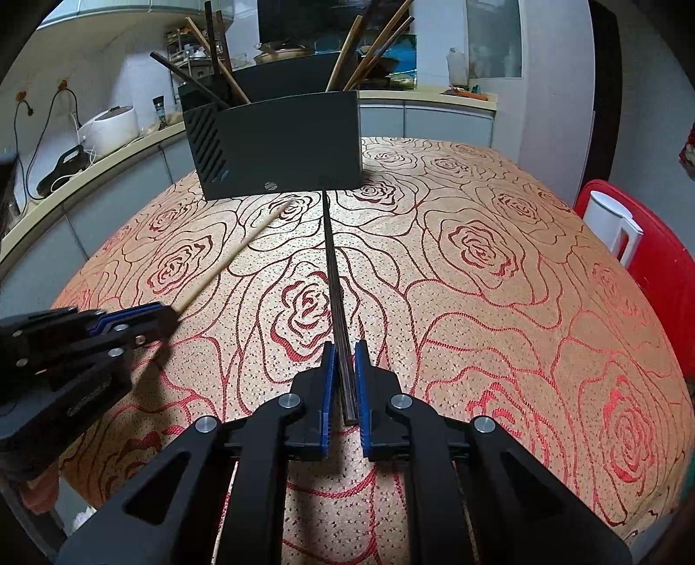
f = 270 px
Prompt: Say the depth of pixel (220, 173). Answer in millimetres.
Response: ~286 millimetres

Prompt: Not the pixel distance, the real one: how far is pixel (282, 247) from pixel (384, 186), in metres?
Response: ~0.154 metres

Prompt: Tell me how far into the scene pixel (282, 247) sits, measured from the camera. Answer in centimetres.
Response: ~20.9 centimetres

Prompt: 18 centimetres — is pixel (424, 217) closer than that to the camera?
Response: no

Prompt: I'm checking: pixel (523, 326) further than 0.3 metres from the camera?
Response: no

